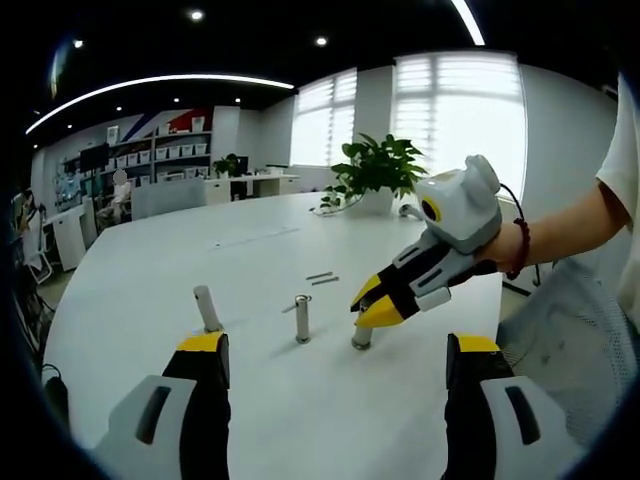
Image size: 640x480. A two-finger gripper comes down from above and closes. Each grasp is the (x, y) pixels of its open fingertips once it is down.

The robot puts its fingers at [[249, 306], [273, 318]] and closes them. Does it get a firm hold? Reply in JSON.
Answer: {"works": false, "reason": "misses"}

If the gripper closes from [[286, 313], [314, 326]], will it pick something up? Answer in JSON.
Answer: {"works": true}

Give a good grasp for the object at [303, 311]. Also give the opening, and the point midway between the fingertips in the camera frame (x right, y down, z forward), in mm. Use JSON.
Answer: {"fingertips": [[291, 311], [311, 329]], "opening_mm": 38, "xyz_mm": [-38, 85, 226]}

